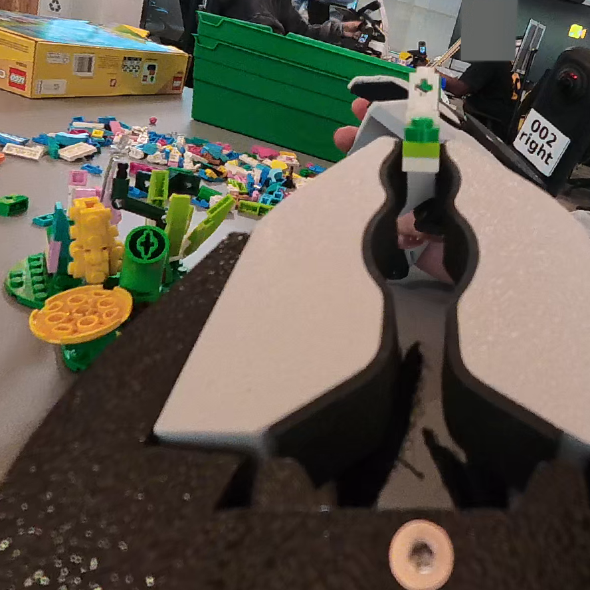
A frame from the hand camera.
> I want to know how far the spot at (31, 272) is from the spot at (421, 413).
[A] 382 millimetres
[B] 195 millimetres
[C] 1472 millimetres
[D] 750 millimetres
[B]
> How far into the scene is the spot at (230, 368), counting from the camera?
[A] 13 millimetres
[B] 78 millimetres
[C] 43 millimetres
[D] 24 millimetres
[B]
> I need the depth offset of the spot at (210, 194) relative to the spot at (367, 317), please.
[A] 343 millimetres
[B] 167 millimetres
[A]
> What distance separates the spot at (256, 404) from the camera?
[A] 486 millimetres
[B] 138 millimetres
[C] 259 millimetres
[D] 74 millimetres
[D]
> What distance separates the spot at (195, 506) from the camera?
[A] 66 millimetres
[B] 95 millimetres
[A]
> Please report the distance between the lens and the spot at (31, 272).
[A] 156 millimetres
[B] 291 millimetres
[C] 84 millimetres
[B]
